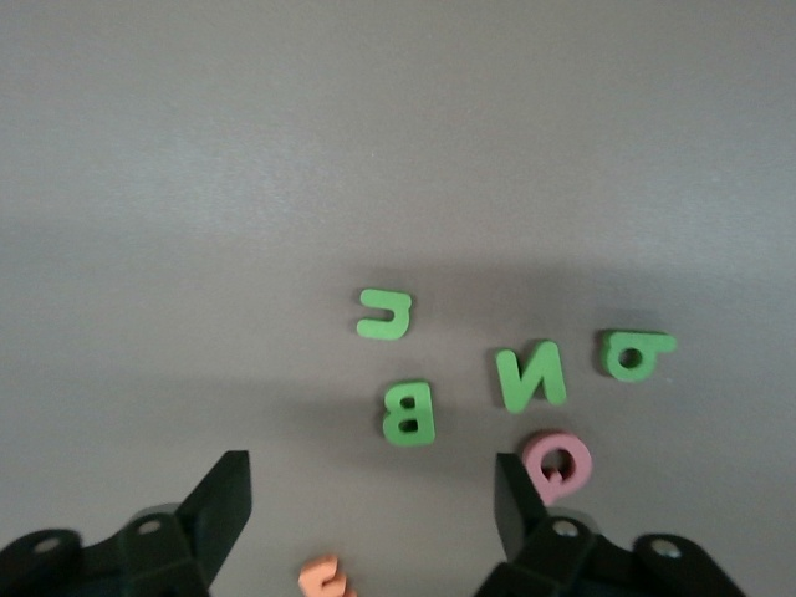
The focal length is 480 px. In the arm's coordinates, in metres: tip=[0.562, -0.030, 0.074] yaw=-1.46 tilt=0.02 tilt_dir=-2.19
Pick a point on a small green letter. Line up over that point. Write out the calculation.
Small green letter: pixel (407, 425)
Where the gripper would land: (379, 412)
Gap right in the image ~ 0.013 m
Gap up in the image ~ -0.008 m
Image right, in the arm's axes = (cos(yaw), sin(yaw)) = (cos(-1.46), sin(-1.46)) = (0.111, -0.994)
Image up, in the arm's axes = (-sin(yaw), cos(yaw)) = (0.994, 0.111)
Move = gap right * image right + gap up * image up = 0.013 * (0.111, -0.994) + (-0.008) * (0.994, 0.111) = (-0.007, -0.014) m
Goal = tip + move = (0.562, -0.030) + (-0.007, -0.014) = (0.555, -0.044) m
Distance to move = sqrt((-0.007)**2 + (-0.014)**2) = 0.016 m
Already lined up (within 0.02 m)? 0.016 < 0.02, so yes
